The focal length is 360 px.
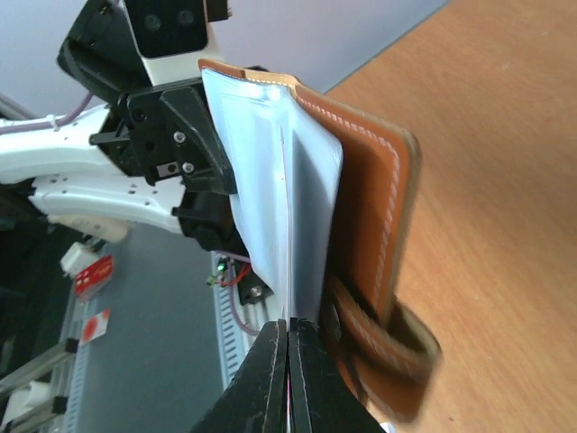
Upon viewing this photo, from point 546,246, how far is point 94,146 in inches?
17.74

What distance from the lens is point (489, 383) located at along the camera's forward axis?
1.029ft

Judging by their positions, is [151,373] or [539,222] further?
[151,373]

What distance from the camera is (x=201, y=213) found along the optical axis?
45.1cm

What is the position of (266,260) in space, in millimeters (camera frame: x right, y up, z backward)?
(-8, -19, -146)

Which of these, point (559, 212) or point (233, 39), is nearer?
point (559, 212)

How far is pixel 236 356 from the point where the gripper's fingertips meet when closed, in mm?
427

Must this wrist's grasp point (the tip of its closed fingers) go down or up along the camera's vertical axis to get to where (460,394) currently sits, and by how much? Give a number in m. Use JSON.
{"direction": "down", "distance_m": 0.132}

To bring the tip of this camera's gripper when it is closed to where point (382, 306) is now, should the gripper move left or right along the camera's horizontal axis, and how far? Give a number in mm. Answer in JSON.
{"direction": "right", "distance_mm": 25}

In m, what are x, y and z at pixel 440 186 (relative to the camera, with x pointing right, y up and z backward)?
(0.191, 0.034, -0.436)

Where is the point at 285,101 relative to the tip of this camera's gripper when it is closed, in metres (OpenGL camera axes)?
(-0.001, 0.069, -0.014)

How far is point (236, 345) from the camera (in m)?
0.49

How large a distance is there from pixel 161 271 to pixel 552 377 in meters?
0.61

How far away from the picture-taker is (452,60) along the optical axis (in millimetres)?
525

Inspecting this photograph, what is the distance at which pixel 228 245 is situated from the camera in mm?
497

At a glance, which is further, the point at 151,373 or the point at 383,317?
the point at 151,373

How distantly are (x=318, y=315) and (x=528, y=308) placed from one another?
0.31 m

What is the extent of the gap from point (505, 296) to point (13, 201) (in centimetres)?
56.6

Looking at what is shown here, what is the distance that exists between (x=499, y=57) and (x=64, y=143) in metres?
0.55

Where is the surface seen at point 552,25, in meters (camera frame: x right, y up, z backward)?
(0.345, 0.244, -0.455)

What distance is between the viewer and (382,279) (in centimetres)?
9.1

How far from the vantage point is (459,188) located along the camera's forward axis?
42.0cm

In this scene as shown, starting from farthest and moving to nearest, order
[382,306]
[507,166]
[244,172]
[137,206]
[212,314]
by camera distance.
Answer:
1. [212,314]
2. [137,206]
3. [507,166]
4. [244,172]
5. [382,306]

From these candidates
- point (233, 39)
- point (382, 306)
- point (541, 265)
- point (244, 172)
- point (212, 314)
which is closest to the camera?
point (382, 306)

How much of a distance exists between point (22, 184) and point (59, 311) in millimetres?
2842

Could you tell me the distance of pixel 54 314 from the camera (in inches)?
109.49

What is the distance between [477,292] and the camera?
0.35 meters
